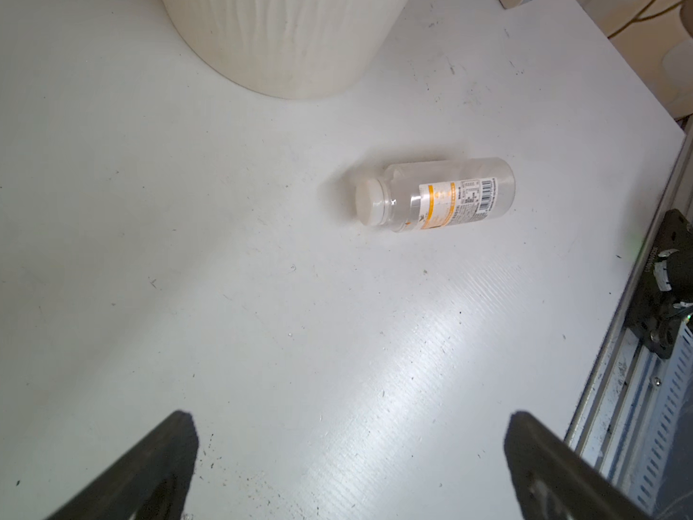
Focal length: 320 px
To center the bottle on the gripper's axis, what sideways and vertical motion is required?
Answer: Translate 6.4 cm to the right and 0.6 cm up.
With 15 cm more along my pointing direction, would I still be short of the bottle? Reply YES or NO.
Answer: YES
